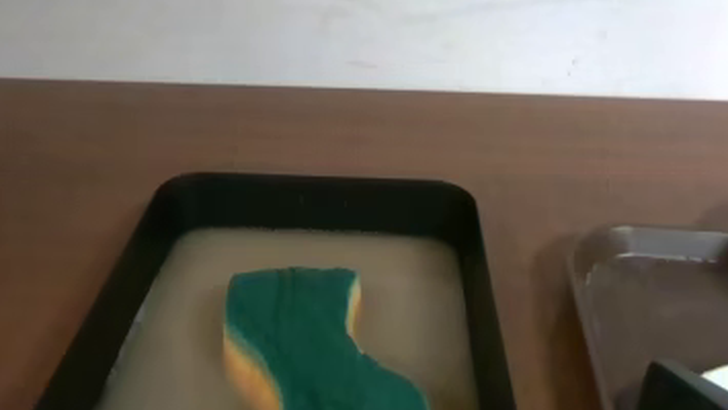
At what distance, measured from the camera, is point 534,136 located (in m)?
0.55

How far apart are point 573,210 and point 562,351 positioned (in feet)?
0.45

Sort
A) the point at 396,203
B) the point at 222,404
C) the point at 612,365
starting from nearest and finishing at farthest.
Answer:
1. the point at 222,404
2. the point at 612,365
3. the point at 396,203

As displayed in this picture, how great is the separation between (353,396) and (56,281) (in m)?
0.20

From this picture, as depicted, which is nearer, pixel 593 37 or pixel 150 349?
pixel 150 349

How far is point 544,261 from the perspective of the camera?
1.325ft

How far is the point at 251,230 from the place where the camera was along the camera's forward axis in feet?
1.37

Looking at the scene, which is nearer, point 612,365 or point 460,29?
point 612,365

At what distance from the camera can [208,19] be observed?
59.9cm

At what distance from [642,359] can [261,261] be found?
20.6cm

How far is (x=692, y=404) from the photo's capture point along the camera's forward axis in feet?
0.29

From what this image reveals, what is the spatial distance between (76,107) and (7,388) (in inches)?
13.34

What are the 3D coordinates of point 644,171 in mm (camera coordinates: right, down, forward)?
(203, -25, 499)

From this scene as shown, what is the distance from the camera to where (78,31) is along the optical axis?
612 millimetres

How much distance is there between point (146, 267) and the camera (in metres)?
0.37

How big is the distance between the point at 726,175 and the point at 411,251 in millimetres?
255

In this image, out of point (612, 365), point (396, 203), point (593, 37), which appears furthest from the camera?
point (593, 37)

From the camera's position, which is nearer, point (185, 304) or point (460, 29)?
point (185, 304)

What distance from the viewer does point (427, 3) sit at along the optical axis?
58.1cm

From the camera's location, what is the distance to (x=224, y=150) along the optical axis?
0.52 meters

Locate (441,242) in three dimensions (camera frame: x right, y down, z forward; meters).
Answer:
(0.046, 0.022, 0.408)

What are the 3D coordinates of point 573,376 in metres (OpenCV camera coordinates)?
(0.098, 0.081, 0.328)

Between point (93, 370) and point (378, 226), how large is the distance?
0.635 ft
